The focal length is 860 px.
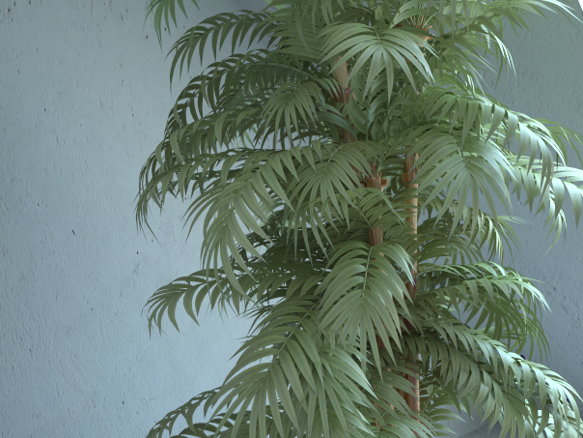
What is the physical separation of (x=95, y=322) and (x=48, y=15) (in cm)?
85

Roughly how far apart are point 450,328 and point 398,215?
25 cm

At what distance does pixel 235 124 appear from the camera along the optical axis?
158cm

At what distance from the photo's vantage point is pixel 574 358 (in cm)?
312

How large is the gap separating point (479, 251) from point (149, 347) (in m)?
1.10

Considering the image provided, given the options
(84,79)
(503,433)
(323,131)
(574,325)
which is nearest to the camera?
(503,433)

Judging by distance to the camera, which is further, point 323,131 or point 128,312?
point 128,312

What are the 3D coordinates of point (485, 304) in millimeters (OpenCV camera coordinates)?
(402, 176, 1755)

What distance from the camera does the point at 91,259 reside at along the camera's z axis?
243 centimetres

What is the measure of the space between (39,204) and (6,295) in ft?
0.84

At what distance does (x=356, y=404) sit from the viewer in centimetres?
145

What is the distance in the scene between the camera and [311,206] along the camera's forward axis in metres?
1.35

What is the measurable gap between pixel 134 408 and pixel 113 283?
38 cm

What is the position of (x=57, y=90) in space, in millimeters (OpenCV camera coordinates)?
(-638, -350, 2370)

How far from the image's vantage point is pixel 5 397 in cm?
227

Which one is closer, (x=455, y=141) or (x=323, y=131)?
(x=455, y=141)

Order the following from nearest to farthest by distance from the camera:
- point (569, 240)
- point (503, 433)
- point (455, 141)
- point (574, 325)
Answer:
point (455, 141) → point (503, 433) → point (569, 240) → point (574, 325)

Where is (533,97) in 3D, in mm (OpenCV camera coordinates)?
(665, -334, 2348)

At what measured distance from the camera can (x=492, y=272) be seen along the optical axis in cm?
164

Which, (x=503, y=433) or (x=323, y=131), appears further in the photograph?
(x=323, y=131)

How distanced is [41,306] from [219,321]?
61 cm

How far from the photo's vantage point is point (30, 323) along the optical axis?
231cm

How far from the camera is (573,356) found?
10.2ft
